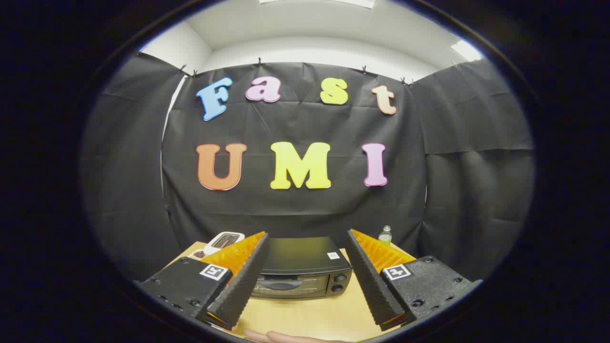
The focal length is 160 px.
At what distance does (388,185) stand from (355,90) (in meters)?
0.91

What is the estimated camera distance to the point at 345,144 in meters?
1.00

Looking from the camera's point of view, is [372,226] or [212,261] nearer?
[212,261]

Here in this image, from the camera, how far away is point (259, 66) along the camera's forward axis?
0.97 meters

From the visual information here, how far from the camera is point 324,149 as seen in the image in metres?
0.98

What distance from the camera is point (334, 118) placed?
40.00 inches

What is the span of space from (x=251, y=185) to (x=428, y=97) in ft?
5.59

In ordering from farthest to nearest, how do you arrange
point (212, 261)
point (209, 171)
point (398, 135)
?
1. point (398, 135)
2. point (209, 171)
3. point (212, 261)

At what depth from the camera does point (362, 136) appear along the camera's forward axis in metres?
1.02

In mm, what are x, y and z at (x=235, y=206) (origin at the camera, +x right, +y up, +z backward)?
(-434, -198, -835)

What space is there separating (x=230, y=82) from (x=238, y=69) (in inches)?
8.19

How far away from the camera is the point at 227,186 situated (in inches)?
33.20

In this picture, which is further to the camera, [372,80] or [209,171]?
[372,80]

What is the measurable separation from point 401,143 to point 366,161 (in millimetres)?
385

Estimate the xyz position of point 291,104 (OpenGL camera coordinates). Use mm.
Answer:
(-119, 586, -981)

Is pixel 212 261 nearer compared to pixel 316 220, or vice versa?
pixel 212 261

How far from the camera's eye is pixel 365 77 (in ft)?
3.68

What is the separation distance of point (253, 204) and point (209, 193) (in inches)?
11.46

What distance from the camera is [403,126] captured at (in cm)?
104.5

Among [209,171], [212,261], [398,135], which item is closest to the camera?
[212,261]

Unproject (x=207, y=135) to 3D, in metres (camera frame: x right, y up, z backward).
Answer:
(-0.687, 0.327, -0.865)

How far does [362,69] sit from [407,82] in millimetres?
605

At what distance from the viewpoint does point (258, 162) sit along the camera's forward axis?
90.3 cm
